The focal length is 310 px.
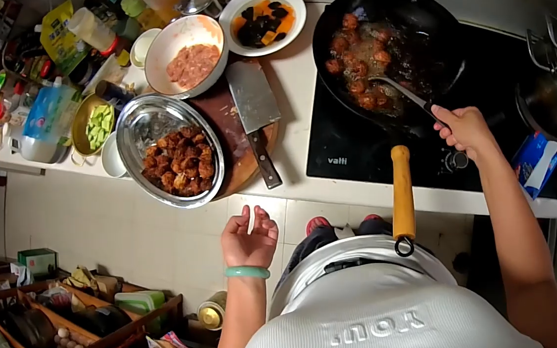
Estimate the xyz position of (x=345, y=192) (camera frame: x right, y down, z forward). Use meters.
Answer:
(0.152, 0.042, 0.678)

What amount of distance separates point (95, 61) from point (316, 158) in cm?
75.1

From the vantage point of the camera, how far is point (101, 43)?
0.706 m

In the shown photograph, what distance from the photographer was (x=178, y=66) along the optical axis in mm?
676

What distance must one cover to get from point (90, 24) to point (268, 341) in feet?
2.687

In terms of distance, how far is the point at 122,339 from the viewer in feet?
3.194

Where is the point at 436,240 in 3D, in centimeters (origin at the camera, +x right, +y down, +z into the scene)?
(78.4, 33.7, 135.5)

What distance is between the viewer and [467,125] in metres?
0.380

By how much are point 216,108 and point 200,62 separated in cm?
11.7

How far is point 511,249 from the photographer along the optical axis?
322 mm

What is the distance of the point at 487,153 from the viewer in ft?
1.144

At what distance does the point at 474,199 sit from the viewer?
562 millimetres

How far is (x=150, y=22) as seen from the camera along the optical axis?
2.502ft

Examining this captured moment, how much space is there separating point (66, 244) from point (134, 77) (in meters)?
1.713

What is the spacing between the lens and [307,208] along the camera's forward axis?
1465 millimetres

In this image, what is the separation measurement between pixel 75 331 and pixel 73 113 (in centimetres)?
84.3

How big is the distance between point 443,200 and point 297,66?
17.85 inches

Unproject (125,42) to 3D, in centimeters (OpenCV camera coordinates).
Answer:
(-45.5, -37.4, 74.5)
